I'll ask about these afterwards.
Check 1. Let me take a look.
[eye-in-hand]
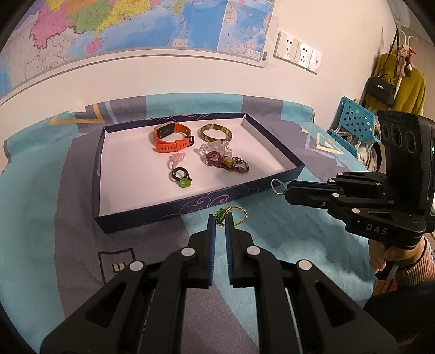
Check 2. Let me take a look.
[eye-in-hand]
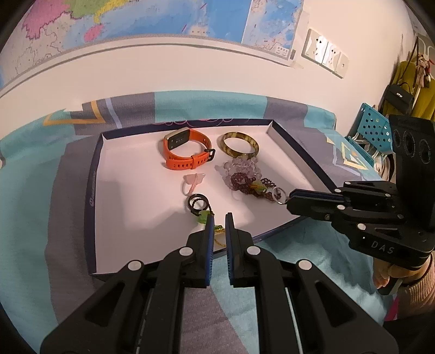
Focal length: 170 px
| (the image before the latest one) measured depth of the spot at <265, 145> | 32.4cm |
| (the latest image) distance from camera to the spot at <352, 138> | 68.7cm |
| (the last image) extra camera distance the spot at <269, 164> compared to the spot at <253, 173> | 4.1cm |
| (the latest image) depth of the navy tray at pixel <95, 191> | 13.8cm |
